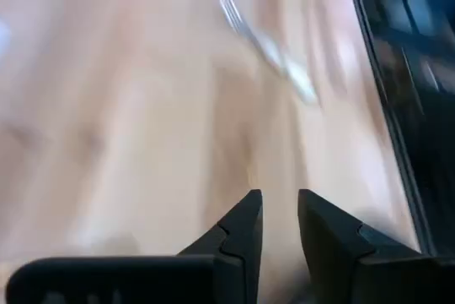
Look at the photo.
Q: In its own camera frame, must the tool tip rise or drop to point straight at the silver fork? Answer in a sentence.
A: The gripper should go up.
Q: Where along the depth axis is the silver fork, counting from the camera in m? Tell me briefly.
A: Looks like 0.337 m.
